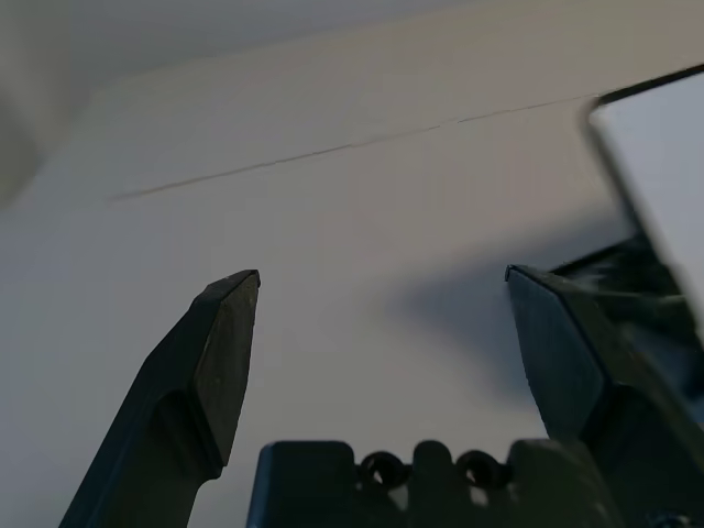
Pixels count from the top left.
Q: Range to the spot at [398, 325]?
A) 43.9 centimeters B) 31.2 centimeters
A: B)
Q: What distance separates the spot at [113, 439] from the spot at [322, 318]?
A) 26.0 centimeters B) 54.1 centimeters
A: A)
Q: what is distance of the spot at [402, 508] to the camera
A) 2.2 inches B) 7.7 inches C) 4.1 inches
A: A)
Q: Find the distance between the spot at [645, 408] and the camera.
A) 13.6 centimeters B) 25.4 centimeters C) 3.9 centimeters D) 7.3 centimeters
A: D)
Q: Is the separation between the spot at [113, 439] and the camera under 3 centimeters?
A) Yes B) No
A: B)
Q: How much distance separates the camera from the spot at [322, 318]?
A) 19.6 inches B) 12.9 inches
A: B)
